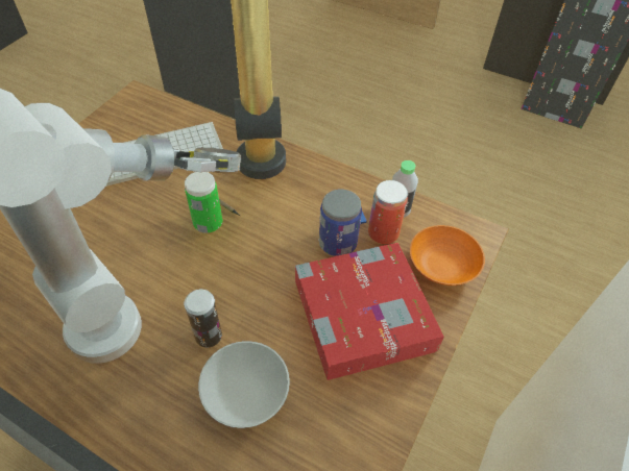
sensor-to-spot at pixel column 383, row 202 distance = 1102 mm.
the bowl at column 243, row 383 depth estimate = 991 mm.
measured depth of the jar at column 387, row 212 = 1114 mm.
